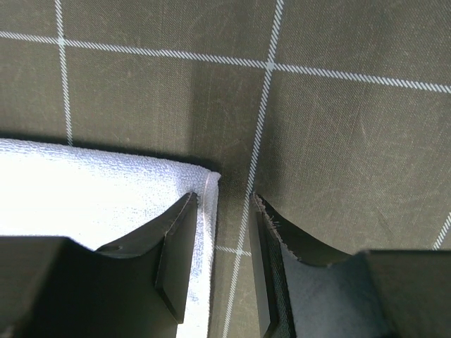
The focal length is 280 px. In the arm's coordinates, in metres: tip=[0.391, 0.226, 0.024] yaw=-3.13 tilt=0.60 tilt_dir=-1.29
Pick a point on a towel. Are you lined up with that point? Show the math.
Towel: pixel (89, 196)
Spot straight below the gripper: (224, 196)
Gap right in the image ≈ -0.081 m
Gap up in the image ≈ -0.004 m
Image right, in the arm's axes = (cos(yaw), sin(yaw)) = (cos(-3.13), sin(-3.13)) = (-1.000, -0.012)
Image up, in the arm's axes = (-sin(yaw), cos(yaw)) = (0.012, -1.000)
Move = gap right × image right + gap up × image up = -0.081 × (-1.000, -0.012) + (-0.004) × (0.012, -1.000) = (0.081, 0.005) m
New position = tip + move = (0.391, 0.226) + (0.081, 0.005) = (0.472, 0.231) m
Length of the move = √(0.081² + 0.005²) = 0.081 m
Lined up (within 0.02 m)? 0.081 ≥ 0.02, so no
